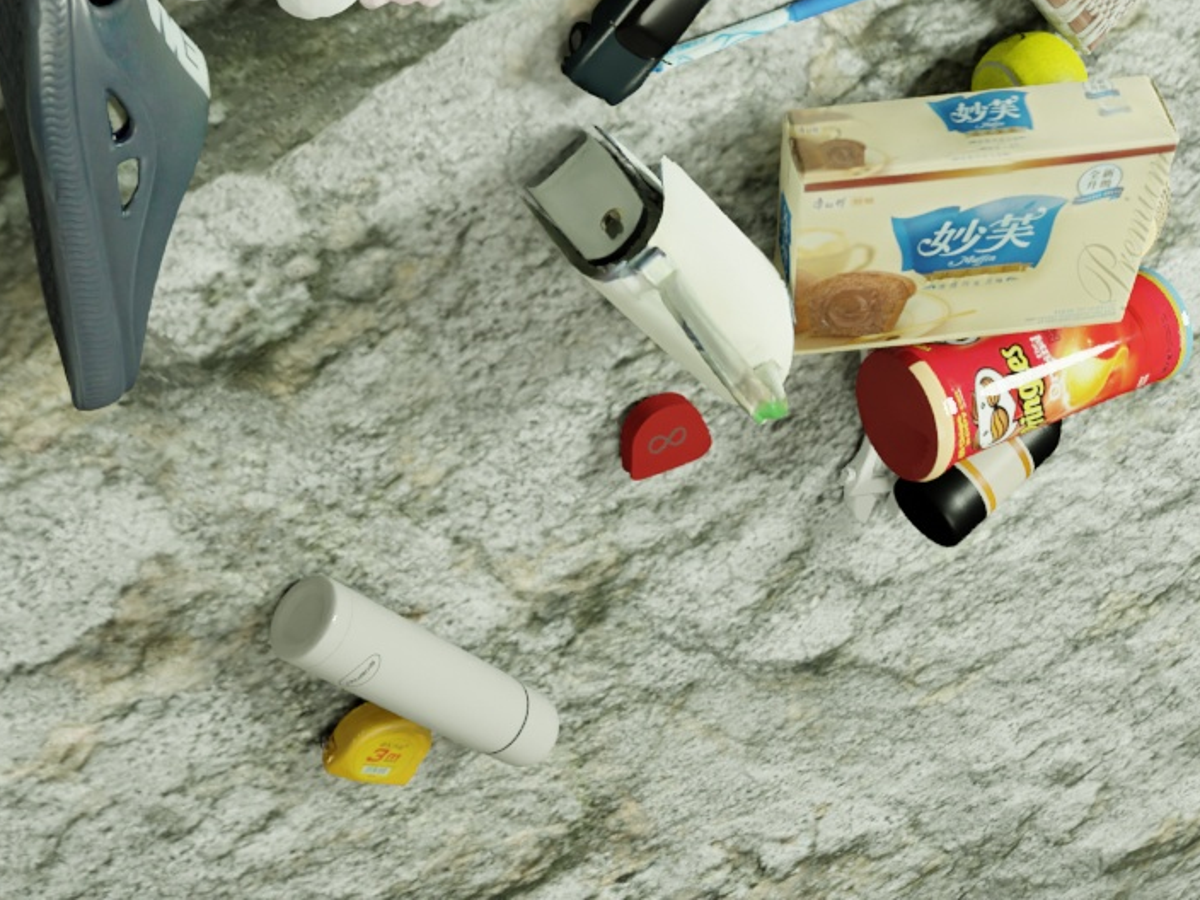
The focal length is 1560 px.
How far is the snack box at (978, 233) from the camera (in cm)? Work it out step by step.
Edge pixels: (779, 235), (1169, 194)
Real size across the line of sight ≈ 22.2 cm
Size in the image = √((1169 − 779)² + (235 − 194)²) = 392 px
Distance = focal length × real size ÷ size in the image = 1560 × 22.2 ÷ 392 = 88.3 cm
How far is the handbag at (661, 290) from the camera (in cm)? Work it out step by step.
Edge pixels: (544, 169), (787, 412)
Real size across the line of sight ≈ 17.7 cm
Size in the image = √((787 − 544)² + (412 − 169)²) = 344 px
Distance = focal length × real size ÷ size in the image = 1560 × 17.7 ÷ 344 = 80.3 cm
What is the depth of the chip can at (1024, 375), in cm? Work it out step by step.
Edge pixels: (861, 426), (1190, 329)
Real size across the line of sight ≈ 22.1 cm
Size in the image = √((1190 − 861)² + (426 − 329)²) = 343 px
Distance = focal length × real size ÷ size in the image = 1560 × 22.1 ÷ 343 = 100.5 cm
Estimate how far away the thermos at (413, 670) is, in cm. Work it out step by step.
Edge pixels: (278, 605), (555, 742)
Real size across the line of sight ≈ 19.2 cm
Size in the image = √((555 − 278)² + (742 − 605)²) = 309 px
Distance = focal length × real size ÷ size in the image = 1560 × 19.2 ÷ 309 = 96.9 cm
